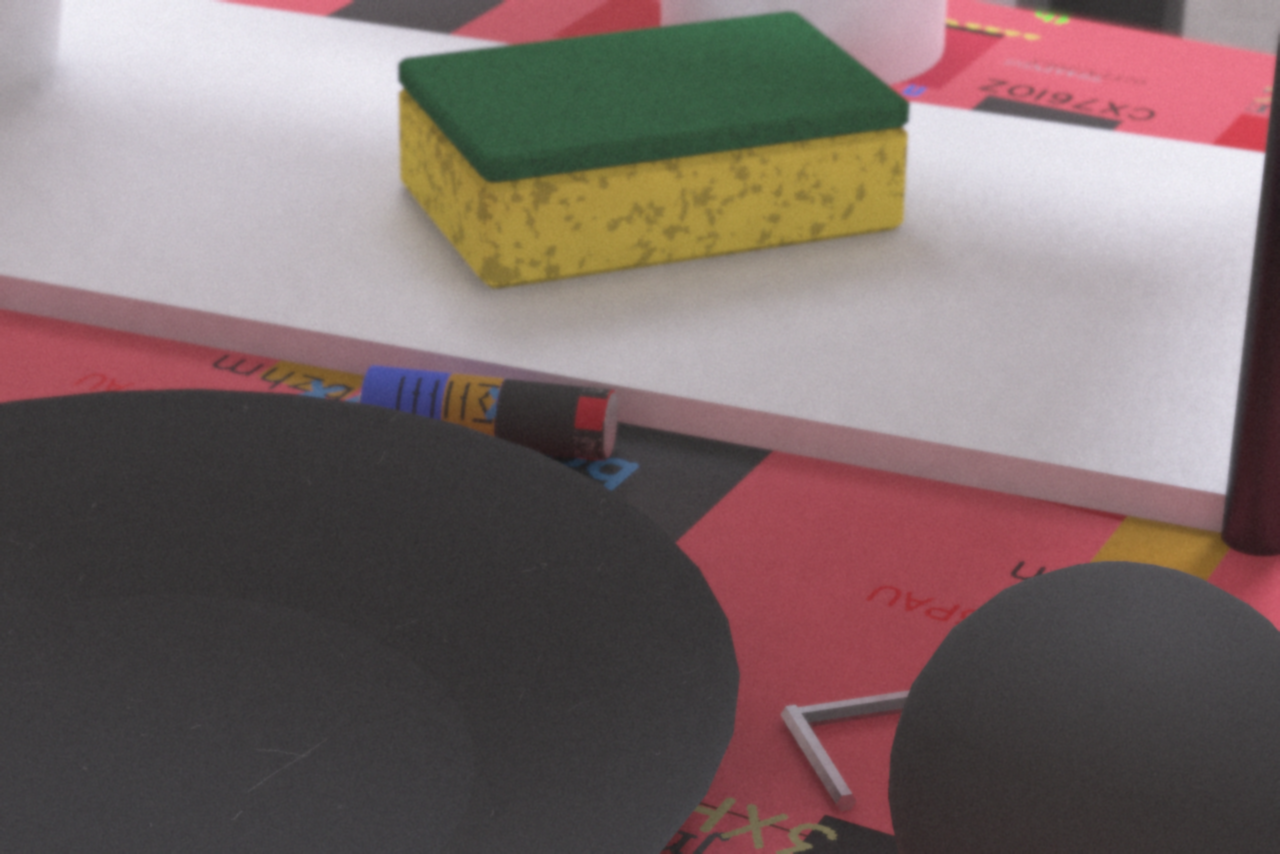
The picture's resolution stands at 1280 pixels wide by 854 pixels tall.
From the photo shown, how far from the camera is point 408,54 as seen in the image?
79.2 centimetres

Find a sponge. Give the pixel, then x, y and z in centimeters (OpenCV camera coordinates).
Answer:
[650, 147], at (0.2, -6.0, 66.1)

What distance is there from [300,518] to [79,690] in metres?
0.059

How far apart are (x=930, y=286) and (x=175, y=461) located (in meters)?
0.181

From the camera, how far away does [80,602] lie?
0.554 m

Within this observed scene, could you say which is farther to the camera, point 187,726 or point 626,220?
point 626,220

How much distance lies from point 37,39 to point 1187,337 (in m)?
0.299

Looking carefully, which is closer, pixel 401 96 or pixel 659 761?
pixel 659 761

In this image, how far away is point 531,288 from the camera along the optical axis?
2.184 feet

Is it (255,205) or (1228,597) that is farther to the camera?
(255,205)

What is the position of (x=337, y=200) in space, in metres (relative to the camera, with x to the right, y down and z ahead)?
(-0.070, -0.052, 0.707)

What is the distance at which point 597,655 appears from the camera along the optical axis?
0.520 m

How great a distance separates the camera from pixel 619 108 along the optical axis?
675 millimetres

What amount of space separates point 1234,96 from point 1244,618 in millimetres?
380

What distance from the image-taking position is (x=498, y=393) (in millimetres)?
609

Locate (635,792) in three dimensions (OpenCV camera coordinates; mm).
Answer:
(-1, 57, 476)

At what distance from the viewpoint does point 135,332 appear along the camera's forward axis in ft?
2.173

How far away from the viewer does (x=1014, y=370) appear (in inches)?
24.93
